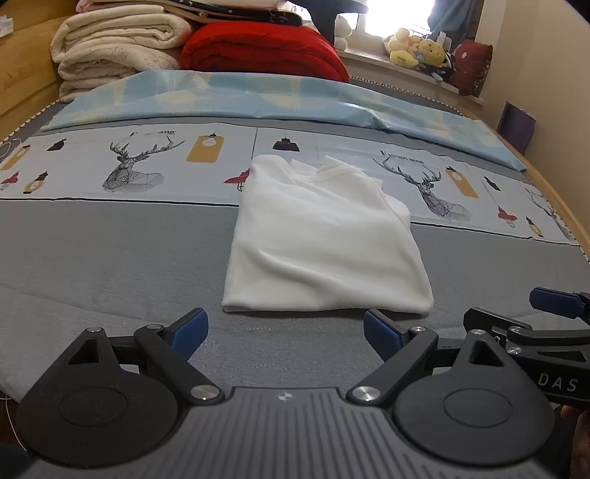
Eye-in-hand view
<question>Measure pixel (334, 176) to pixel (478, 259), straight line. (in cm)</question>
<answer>The distance from pixel (334, 176) to pixel (478, 259) is 29.3 cm.</answer>
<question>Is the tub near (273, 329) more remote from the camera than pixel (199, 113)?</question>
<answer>I can't tell, because I don't see any tub.</answer>
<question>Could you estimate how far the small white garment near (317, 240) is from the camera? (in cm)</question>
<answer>The estimated depth of the small white garment near (317, 240) from the camera is 31.5 cm.</answer>
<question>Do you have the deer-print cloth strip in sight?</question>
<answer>Yes.</answer>
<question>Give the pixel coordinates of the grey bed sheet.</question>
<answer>(111, 258)</answer>
